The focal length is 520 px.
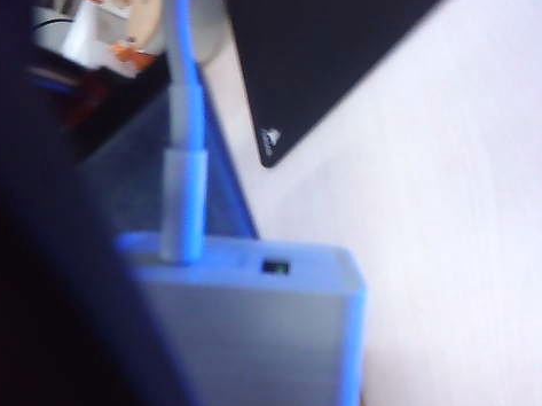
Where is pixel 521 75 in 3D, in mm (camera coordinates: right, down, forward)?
(137, -69, 288)

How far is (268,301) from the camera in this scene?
2.72 inches

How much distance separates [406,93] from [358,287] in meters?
0.303

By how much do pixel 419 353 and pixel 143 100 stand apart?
0.240 m

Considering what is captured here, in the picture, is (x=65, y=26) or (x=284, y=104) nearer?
(x=284, y=104)

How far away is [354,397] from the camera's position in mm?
74

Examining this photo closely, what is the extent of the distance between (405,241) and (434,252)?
0.023 m

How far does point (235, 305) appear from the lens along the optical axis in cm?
6.9

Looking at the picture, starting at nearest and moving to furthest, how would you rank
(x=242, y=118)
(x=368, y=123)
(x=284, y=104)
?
(x=368, y=123) → (x=284, y=104) → (x=242, y=118)

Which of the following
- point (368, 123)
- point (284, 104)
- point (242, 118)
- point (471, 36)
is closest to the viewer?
point (471, 36)

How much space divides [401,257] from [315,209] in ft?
0.306

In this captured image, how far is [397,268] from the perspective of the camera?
33.0cm

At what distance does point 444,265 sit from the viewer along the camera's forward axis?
0.994ft

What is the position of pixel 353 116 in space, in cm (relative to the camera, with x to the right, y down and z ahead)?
(6.1, -6.4, 38.9)

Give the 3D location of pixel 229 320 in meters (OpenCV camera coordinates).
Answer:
(-0.006, 0.016, 0.069)

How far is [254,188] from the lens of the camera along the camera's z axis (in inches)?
18.74

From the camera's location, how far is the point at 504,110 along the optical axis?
0.957 feet

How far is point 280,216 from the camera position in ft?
1.435

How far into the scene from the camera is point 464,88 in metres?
0.316

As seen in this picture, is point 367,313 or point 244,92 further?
point 244,92

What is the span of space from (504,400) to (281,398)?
23.3cm

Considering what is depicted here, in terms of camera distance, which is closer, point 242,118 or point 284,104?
point 284,104

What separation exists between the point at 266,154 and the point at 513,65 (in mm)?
223
